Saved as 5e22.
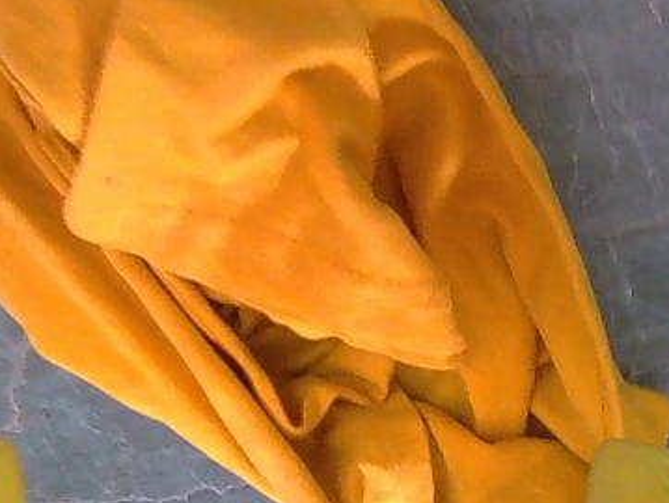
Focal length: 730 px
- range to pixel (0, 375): 30.8 cm.
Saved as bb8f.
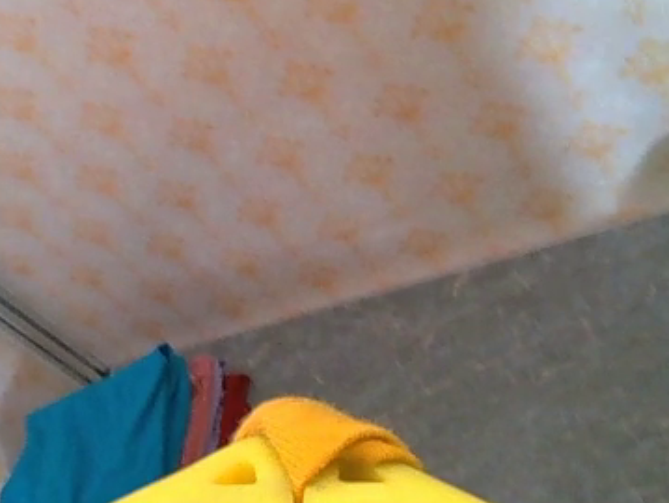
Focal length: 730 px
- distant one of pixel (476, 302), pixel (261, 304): Pixel (261, 304).
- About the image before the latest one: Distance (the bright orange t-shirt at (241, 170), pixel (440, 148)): 6.3 cm.
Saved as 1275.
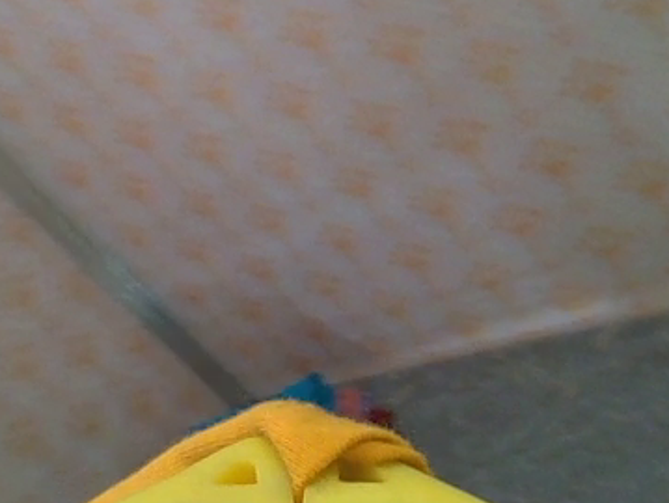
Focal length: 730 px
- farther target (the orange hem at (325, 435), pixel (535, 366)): Pixel (535, 366).
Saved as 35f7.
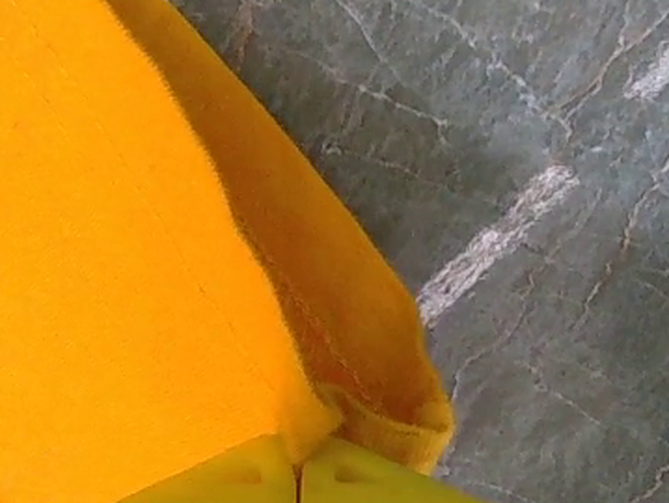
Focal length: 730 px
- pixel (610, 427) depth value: 14.5 cm.
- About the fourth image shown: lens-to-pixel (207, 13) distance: 11.5 cm.
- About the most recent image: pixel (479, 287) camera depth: 13.4 cm.
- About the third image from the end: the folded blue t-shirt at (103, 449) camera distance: 76.7 cm.
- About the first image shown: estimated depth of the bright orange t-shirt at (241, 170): 20.2 cm.
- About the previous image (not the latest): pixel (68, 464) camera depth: 95.2 cm.
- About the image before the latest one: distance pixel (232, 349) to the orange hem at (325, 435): 107.2 cm.
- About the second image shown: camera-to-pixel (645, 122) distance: 67.8 cm.
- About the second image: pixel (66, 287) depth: 97.4 cm.
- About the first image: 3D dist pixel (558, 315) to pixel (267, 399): 9.3 cm.
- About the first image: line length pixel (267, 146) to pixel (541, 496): 14.5 cm.
